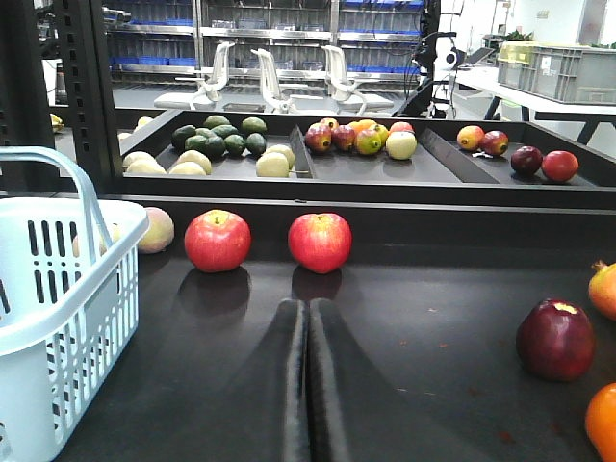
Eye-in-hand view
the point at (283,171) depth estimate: 1041 mm
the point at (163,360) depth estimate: 535 mm
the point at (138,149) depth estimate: 1144 mm
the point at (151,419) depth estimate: 455 mm
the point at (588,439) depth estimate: 448 mm
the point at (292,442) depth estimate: 63 mm
